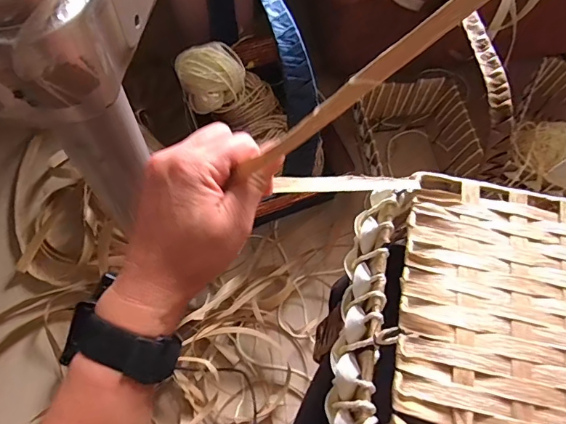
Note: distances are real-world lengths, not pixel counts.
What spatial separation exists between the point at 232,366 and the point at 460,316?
65.6 centimetres

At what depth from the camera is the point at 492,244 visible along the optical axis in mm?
325

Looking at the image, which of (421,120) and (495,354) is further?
(421,120)

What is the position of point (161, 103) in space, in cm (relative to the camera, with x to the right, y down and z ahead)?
(-33.4, -29.9, 124.1)

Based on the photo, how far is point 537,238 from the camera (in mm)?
330

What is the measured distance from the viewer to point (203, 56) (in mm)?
965

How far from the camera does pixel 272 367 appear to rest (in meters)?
0.872

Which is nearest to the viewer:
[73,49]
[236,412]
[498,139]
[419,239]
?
[73,49]

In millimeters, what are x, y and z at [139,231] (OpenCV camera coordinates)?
(-85, 11, 269)

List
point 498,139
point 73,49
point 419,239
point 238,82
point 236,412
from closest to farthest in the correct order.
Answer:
point 73,49 < point 419,239 < point 498,139 < point 236,412 < point 238,82

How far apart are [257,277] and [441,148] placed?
22.61 inches

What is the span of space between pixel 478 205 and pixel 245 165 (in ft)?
0.596

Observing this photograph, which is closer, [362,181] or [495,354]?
[495,354]

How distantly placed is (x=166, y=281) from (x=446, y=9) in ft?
0.689

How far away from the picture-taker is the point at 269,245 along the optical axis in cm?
98.7

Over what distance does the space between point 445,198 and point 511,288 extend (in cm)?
7.8

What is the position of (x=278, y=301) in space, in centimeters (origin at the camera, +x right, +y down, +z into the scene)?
(-0.9, 17.8, 89.7)

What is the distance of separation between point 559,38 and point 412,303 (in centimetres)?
151.3

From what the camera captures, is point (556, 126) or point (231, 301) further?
point (556, 126)

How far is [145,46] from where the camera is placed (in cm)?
118.5

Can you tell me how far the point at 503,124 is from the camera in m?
0.663

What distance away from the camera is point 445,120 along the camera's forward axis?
107.6 cm

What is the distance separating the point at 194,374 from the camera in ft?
2.798
